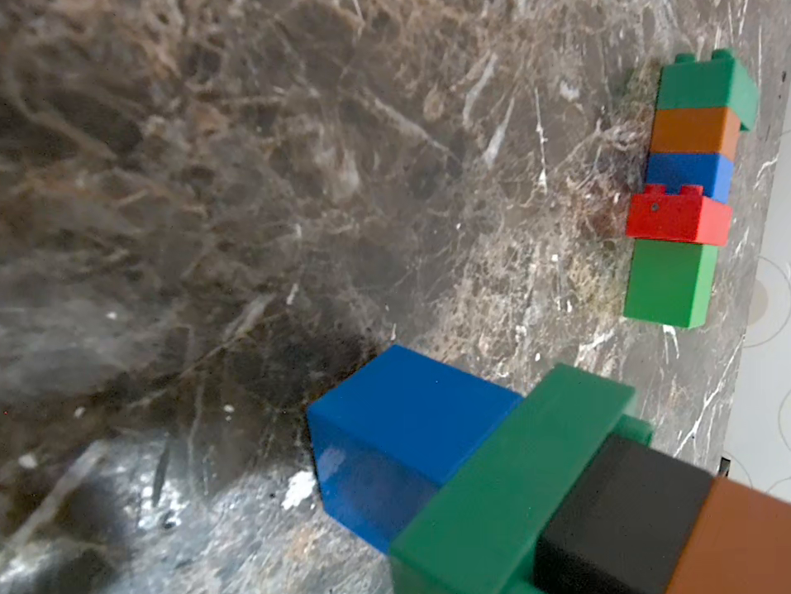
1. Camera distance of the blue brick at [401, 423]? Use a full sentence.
Measured from the camera, the blue brick at [401, 423] is 11.9 centimetres away.
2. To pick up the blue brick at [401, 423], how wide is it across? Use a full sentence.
The real-world width of the blue brick at [401, 423] is close to 4.4 centimetres.
